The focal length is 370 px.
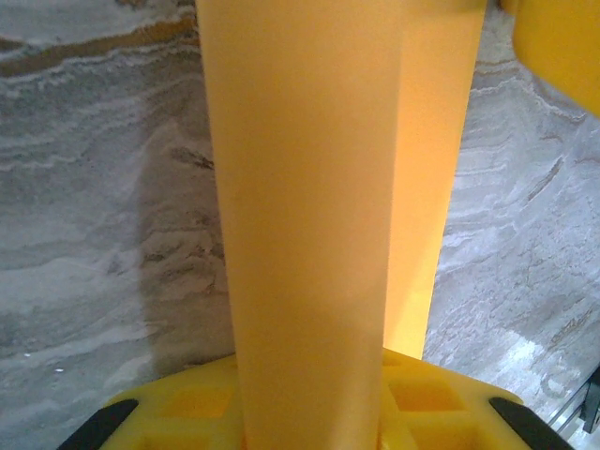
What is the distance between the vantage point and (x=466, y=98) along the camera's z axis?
0.315 feet

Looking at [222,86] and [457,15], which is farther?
[457,15]

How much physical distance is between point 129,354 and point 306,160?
0.054m

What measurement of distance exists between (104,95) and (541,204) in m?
0.155

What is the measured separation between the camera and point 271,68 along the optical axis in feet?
0.126

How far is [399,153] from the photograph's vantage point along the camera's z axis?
8.7 cm

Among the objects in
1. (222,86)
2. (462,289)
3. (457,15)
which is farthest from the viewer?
(462,289)

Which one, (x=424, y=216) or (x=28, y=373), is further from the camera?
(x=424, y=216)

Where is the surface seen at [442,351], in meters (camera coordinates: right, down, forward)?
(0.052, 0.047, 0.138)

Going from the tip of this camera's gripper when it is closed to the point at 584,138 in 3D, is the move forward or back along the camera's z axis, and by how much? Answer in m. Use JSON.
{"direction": "forward", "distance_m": 0.056}

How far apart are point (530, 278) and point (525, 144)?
0.224 ft

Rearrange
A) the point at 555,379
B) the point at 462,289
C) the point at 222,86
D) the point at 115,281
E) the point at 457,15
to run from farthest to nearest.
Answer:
the point at 555,379
the point at 462,289
the point at 457,15
the point at 115,281
the point at 222,86

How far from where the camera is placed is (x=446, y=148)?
0.097 meters

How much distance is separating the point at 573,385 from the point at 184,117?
332mm

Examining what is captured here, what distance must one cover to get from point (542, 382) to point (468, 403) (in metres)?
0.211

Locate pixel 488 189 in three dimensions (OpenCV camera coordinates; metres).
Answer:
(0.061, -0.012, 0.121)

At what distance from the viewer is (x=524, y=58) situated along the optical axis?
0.246ft

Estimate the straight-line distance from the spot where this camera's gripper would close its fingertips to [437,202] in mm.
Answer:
55

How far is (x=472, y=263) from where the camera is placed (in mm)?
130

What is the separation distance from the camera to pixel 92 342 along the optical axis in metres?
0.064

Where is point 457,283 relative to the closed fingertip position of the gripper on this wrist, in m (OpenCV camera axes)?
(0.052, -0.015, 0.035)

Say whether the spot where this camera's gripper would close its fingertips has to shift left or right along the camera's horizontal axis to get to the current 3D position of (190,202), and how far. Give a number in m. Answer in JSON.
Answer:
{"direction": "left", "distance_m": 0.022}

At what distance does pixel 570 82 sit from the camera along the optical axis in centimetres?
6.8

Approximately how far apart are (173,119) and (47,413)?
0.184 ft

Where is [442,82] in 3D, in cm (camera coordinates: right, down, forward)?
(3.3, -3.5, 8.8)

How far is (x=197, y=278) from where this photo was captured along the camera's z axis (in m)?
0.072
